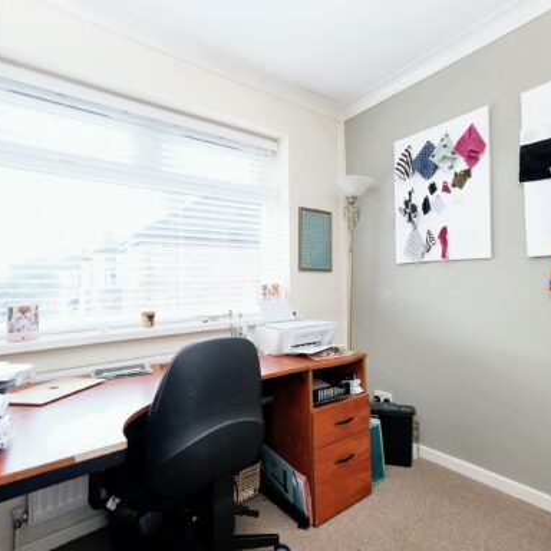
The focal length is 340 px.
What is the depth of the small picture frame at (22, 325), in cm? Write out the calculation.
Edge pixels: (22, 304), (22, 341)
Physical span ≈ 15.5 cm
Span in pixels = 341 − 304 = 37 px
Depth = focal length × physical span ÷ span in pixels = 340 × 15.5 ÷ 37 = 142.4 cm
